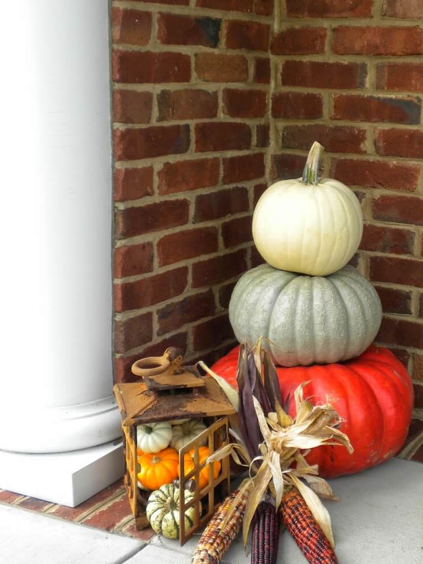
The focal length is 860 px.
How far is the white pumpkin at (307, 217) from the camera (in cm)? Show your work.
Edge pixels: (267, 264), (346, 186)
Physical size: about 26.3 cm
Size in the image = sqrt((346 - 267)^2 + (264 - 186)^2) = 111 px
Depth = focal length * physical size / size in the image = 860 * 26.3 / 111 = 203.8 cm
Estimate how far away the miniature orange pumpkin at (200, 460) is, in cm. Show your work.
Edge pixels: (188, 449), (214, 480)
Physical size: about 8.5 cm
Size in the image = sqrt((214 - 188)^2 + (480 - 449)^2) = 40 px
Depth = focal length * physical size / size in the image = 860 * 8.5 / 40 = 182.8 cm
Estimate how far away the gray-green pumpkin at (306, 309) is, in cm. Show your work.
Edge pixels: (228, 313), (381, 319)
Physical size: about 36.4 cm
Size in the image = sqrt((381 - 228)^2 + (319 - 313)^2) = 153 px
Depth = focal length * physical size / size in the image = 860 * 36.4 / 153 = 204.6 cm
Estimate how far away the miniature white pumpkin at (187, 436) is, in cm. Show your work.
Edge pixels: (171, 446), (202, 420)
Physical size: about 8.7 cm
Size in the image = sqrt((202 - 171)^2 + (446 - 420)^2) = 40 px
Depth = focal length * physical size / size in the image = 860 * 8.7 / 40 = 187.0 cm
